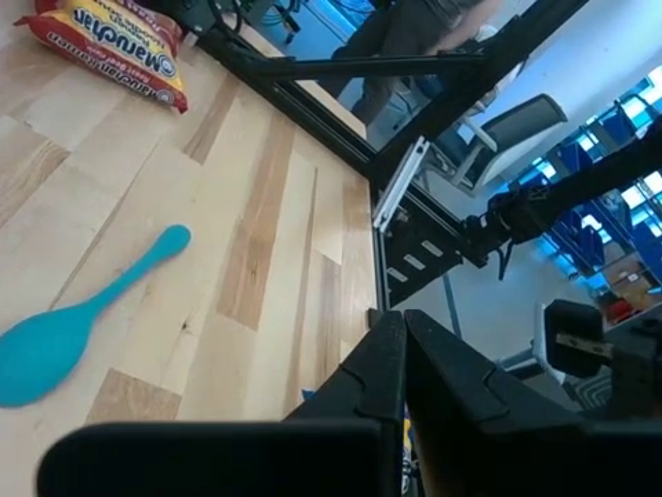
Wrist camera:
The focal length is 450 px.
I want to know how far pixel 7,446 is from the camera.
21.9 centimetres
Say the depth of pixel 319,327.
41.7 centimetres
Pixel 7,446 from pixel 502,410, distance?
24.6 centimetres
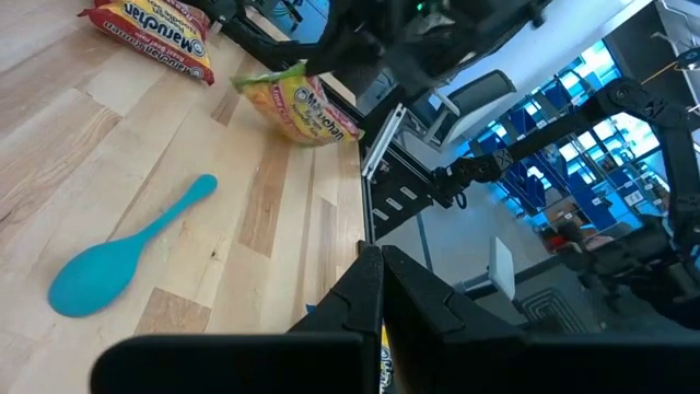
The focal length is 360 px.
I want to know how far pixel 241,208 is from the camera.
36.9 centimetres
Say the depth of pixel 252,182.
40.6 centimetres
Pixel 100,85 from pixel 71,25, distance?
7.8 centimetres
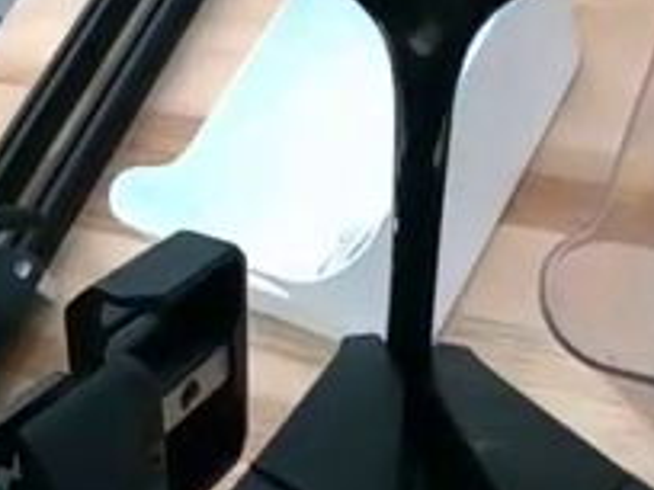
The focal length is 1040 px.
I want to know how far pixel 351,184 is from the camera.
49.8 centimetres
Say the depth of pixel 283,36.
51.4 centimetres
Pixel 322,421 from pixel 283,36, distance?
44.6 centimetres
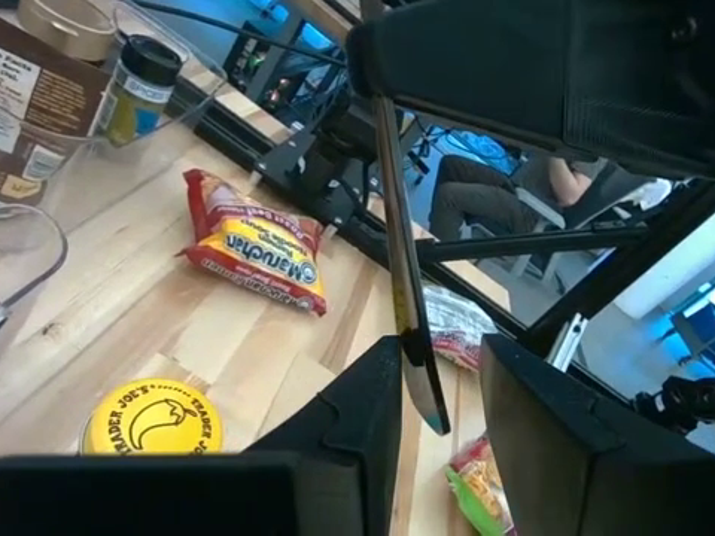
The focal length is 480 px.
I want to know how far pixel 180,310 is from the camera.
38.5 centimetres
Say the depth of pixel 255,109.
71.9 centimetres
Pixel 298,186 from pixel 255,109, distance?
20.5 centimetres
